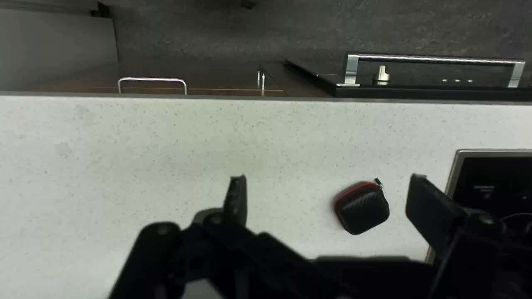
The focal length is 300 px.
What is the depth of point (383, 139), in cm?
44.0
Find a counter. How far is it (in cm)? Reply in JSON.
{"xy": [145, 166], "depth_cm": 41.6}
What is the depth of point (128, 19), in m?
1.256
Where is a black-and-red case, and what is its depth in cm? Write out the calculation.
Position in the image: (362, 208)
Opposite edges: (337, 218), (384, 195)
Span in the image = sqrt((384 - 337)^2 + (218 - 195)^2) = 52 px
Actual span ≈ 7.6 cm
Depth = focal length * actual span / span in the image = 300 * 7.6 / 52 = 43.8 cm
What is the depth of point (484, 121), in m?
0.448
